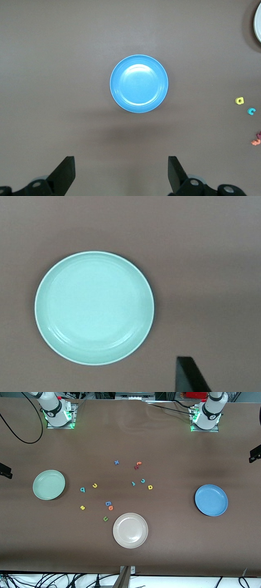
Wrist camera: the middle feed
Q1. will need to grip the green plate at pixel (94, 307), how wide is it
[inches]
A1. 7.9

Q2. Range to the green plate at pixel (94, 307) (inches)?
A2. 21.8

